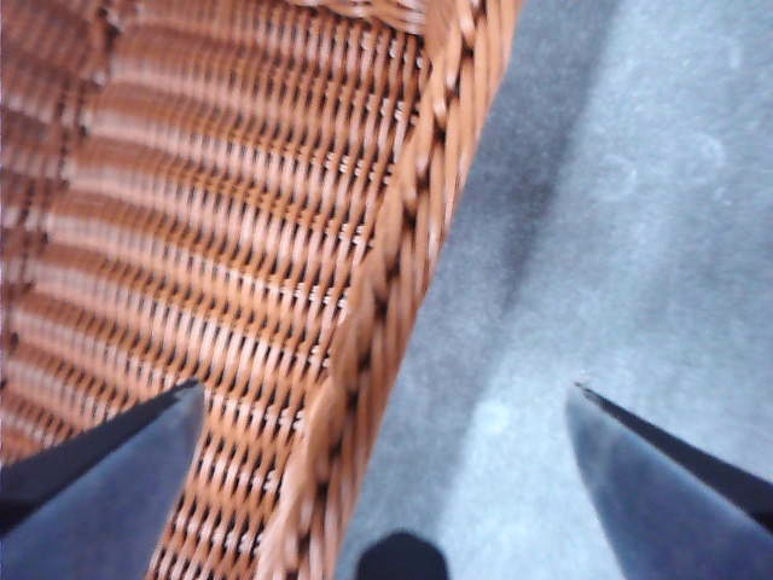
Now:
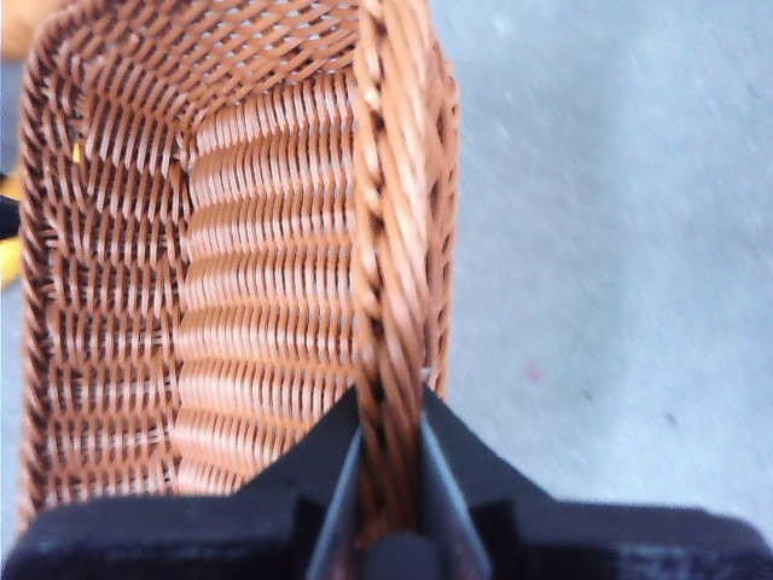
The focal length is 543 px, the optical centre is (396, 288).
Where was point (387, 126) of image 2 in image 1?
moved
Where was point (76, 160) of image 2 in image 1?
out of view
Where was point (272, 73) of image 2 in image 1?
out of view
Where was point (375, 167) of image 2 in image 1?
moved
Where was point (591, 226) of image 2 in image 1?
out of view
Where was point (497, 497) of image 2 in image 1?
on the gripper
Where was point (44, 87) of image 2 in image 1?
out of view
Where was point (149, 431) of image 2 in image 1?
out of view
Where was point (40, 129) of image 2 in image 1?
out of view
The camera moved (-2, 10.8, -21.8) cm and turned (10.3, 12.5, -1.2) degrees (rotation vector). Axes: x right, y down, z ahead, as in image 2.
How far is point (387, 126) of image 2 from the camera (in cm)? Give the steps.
Same point in image 1: it moved, so can't triangulate
Estimated depth ≈ 10.3 cm
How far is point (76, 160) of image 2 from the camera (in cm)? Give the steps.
Same point in image 1: out of view, so can't triangulate
Estimated depth ≈ 20.7 cm
